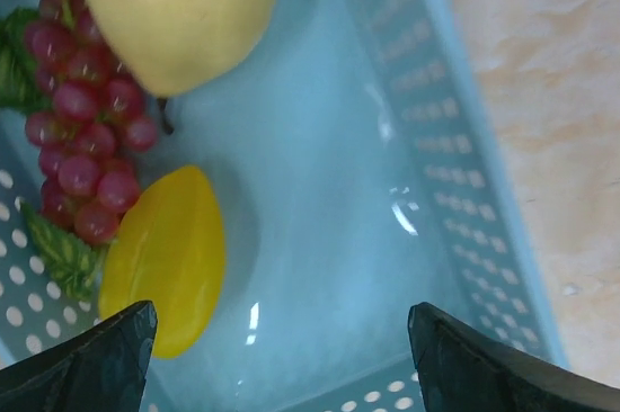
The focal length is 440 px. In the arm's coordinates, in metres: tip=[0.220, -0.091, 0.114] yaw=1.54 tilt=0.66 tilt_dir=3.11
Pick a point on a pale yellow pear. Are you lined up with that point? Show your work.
Pale yellow pear: at (179, 36)
Where the gripper would land if it went straight down: (284, 252)
Gap right in the image ~ -0.040 m
Gap up in the image ~ 0.098 m
Image right, in the arm's axes = (cos(yaw), sin(yaw)) = (cos(1.54), sin(1.54)) = (0.031, 1.000)
Image up, in the arm's axes = (-sin(yaw), cos(yaw)) = (-1.000, 0.031)
Move = gap right * image right + gap up * image up = -0.040 * (0.031, 1.000) + 0.098 * (-1.000, 0.031) = (-0.099, -0.037) m
New position = tip + move = (0.220, -0.091) + (-0.099, -0.037) = (0.121, -0.128) m
Length of the move = sqrt((-0.099)**2 + (-0.037)**2) = 0.106 m
Lined up (within 0.02 m)? 0.106 >= 0.02, so no
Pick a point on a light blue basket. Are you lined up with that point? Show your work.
Light blue basket: at (345, 149)
Where the gripper would land if it went straight down: (284, 252)
Gap right in the image ~ 0.032 m
Gap up in the image ~ 0.057 m
Image right, in the arm's axes = (cos(yaw), sin(yaw)) = (cos(1.54), sin(1.54)) = (0.031, 1.000)
Image up, in the arm's axes = (-sin(yaw), cos(yaw)) = (-1.000, 0.031)
Move = gap right * image right + gap up * image up = 0.032 * (0.031, 1.000) + 0.057 * (-1.000, 0.031) = (-0.056, 0.034) m
New position = tip + move = (0.220, -0.091) + (-0.056, 0.034) = (0.164, -0.057) m
Length of the move = sqrt((-0.056)**2 + 0.034**2) = 0.066 m
Lined up (within 0.02 m)? 0.066 >= 0.02, so no
